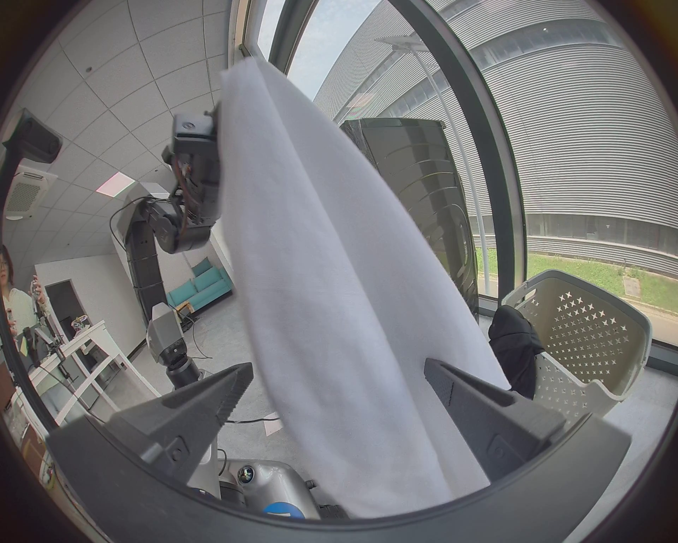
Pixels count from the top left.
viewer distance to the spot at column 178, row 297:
339.2cm
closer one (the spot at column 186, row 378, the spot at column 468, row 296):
the spot at column 186, row 378
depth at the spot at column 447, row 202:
47.1cm
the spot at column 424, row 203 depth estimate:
42.3cm
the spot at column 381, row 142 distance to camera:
33.9cm
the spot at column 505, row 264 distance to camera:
49.8cm
